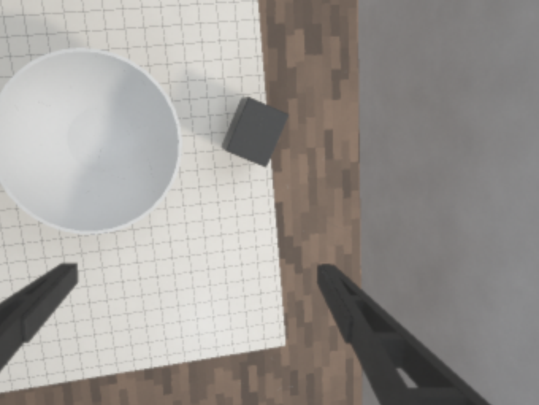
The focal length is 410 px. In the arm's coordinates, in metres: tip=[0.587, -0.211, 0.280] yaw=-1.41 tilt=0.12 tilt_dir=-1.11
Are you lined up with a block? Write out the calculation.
Block: at (254, 131)
Spot straight below the gripper: (188, 163)
Offset right in the image ≈ 0.062 m
Offset up in the image ≈ 0.038 m
Image right, in the arm's axes = (cos(yaw), sin(yaw)) = (cos(-1.41), sin(-1.41)) = (0.160, -0.987)
Image up, in the arm's axes = (-sin(yaw), cos(yaw)) = (0.987, 0.160)
Move = offset right × image right + offset up × image up = 0.062 × (0.160, -0.987) + 0.038 × (0.987, 0.160) = (0.047, -0.055) m
New position = tip + move = (0.587, -0.211) + (0.047, -0.055) = (0.634, -0.266) m
Length of the move = √(0.047² + (-0.055)²) = 0.072 m
Lined up (within 0.02 m)? 0.072 ≥ 0.02, so no
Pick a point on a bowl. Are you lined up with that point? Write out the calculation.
Bowl: at (84, 140)
Spot straight below the gripper: (188, 163)
Offset right in the image ≈ -0.104 m
Offset up in the image ≈ 0.025 m
Image right, in the arm's axes = (cos(yaw), sin(yaw)) = (cos(-1.41), sin(-1.41)) = (0.160, -0.987)
Image up, in the arm's axes = (-sin(yaw), cos(yaw)) = (0.987, 0.160)
Move = offset right × image right + offset up × image up = -0.104 × (0.160, -0.987) + 0.025 × (0.987, 0.160) = (0.008, 0.107) m
New position = tip + move = (0.587, -0.211) + (0.008, 0.107) = (0.595, -0.104) m
Length of the move = √(0.008² + 0.107²) = 0.107 m
Lined up (within 0.02 m)? 0.107 ≥ 0.02, so no
